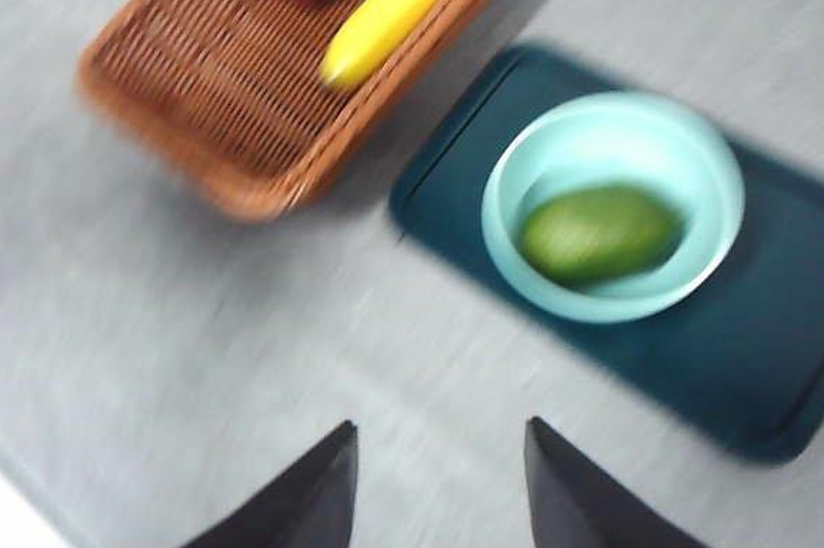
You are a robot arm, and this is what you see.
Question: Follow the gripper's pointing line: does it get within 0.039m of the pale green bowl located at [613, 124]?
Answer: No.

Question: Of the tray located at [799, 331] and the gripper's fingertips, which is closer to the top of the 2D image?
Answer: The tray located at [799, 331].

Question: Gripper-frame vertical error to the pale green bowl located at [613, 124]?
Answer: Up: 2.8cm.

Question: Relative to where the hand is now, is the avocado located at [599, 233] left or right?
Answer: Right.

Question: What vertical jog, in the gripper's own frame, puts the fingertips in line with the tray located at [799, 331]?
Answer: Down: 7.2cm.

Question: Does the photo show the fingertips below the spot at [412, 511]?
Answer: No.

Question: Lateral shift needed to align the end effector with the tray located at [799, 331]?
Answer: Right: 18.8cm.

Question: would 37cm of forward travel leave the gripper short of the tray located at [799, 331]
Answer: No.

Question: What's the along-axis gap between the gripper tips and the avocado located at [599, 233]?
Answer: 20.3cm.

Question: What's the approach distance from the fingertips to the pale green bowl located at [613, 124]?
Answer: 24.7cm.

